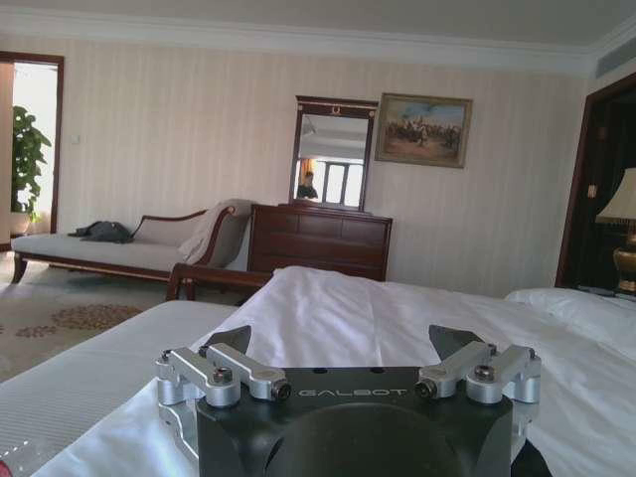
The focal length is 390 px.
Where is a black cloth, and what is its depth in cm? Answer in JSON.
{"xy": [100, 231], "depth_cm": 349.5}
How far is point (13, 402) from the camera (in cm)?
80.9
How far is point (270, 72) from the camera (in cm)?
359.9
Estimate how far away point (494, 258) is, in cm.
356.4
